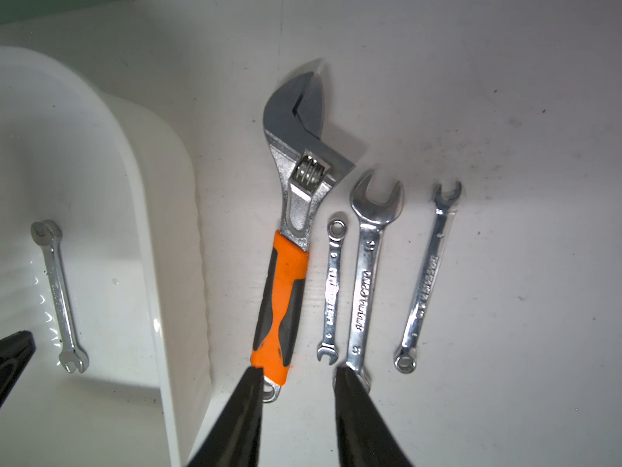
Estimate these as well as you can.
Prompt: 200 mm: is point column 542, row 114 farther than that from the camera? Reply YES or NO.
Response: NO.

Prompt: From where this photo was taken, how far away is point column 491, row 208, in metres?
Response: 0.154 m.

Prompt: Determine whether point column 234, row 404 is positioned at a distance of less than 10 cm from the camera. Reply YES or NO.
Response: YES.

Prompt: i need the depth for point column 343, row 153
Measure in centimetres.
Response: 15.0 cm.

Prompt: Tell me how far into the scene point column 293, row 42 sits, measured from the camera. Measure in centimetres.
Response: 13.7 cm.

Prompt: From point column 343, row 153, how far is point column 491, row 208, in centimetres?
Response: 8.8 cm.

